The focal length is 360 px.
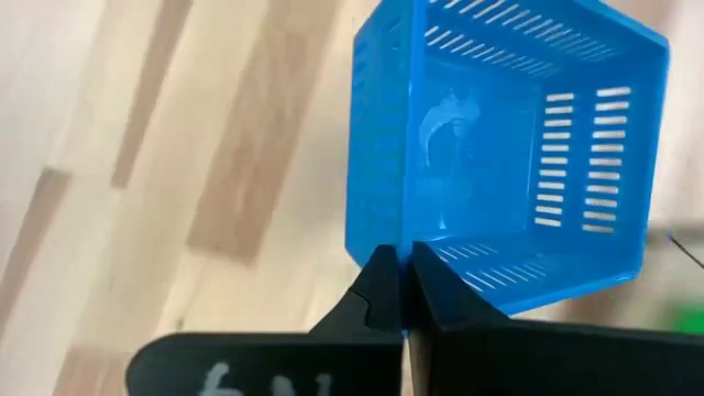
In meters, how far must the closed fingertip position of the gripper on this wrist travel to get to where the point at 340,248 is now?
0.153

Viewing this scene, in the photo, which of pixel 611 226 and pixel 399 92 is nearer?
pixel 399 92

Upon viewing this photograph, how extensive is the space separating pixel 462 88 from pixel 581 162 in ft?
0.282

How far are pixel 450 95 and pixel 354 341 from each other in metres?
0.185

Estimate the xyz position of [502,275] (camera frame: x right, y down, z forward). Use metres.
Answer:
(0.072, 0.037, 0.172)

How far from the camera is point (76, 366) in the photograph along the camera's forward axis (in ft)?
0.705

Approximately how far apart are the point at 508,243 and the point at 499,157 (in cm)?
5.2

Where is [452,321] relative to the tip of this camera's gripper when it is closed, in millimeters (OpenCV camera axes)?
(6, 3, -48)

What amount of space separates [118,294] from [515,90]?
0.913ft

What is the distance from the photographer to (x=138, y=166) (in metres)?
0.224

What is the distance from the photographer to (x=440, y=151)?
0.197 m

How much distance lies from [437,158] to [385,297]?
13.9cm

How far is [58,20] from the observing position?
213 mm

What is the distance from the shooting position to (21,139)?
0.208 metres

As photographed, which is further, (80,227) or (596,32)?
(80,227)

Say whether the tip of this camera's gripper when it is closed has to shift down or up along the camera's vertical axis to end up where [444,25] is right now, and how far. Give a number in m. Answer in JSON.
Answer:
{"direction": "up", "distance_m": 0.101}

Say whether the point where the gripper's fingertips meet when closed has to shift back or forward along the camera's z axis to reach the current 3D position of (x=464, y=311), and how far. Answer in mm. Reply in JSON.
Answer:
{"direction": "back", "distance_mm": 44}

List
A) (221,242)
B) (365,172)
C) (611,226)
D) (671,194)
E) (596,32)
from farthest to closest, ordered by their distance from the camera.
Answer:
(671,194) > (221,242) > (611,226) > (596,32) > (365,172)

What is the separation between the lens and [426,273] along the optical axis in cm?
8.3

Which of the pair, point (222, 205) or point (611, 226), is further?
point (222, 205)

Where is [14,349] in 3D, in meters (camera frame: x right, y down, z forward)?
(-0.200, 0.088, 0.207)

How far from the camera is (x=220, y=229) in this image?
23.7 cm

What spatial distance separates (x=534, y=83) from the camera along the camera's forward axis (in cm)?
22.2

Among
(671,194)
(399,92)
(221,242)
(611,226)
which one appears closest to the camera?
(399,92)

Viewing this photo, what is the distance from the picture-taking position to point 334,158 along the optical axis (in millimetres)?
259

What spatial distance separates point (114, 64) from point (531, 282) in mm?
271

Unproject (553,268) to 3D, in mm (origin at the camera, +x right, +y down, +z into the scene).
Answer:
(103, 36, 182)
